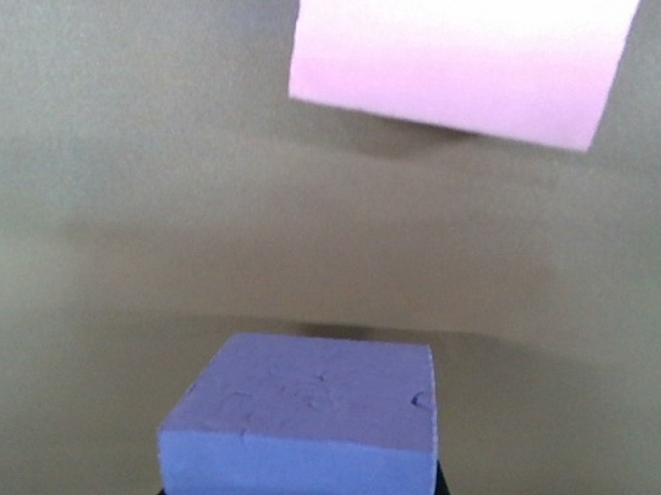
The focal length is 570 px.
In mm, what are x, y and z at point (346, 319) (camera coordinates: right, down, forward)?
(6, 26, 199)

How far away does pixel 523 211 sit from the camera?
0.18 meters

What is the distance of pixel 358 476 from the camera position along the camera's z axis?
0.378ft

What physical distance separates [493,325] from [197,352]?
10.8 cm

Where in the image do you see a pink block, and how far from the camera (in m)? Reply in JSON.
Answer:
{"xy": [468, 32], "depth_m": 0.108}

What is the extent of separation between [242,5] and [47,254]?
0.359ft

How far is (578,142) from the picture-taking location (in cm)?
11.4

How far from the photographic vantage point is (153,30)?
17.1cm

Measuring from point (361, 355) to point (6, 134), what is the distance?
0.441 feet

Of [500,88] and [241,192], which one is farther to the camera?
[241,192]

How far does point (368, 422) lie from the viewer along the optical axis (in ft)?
0.40

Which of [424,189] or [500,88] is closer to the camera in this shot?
[500,88]

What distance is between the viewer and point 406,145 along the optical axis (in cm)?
17.5

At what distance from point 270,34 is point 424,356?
102 millimetres

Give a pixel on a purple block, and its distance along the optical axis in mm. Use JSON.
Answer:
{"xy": [301, 479], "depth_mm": 117}

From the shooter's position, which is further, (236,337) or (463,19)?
(236,337)

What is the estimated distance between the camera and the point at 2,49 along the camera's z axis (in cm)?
17.8

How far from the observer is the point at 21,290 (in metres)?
0.21

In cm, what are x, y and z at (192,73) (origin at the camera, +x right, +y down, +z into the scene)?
(-4.1, -5.2, 17.5)
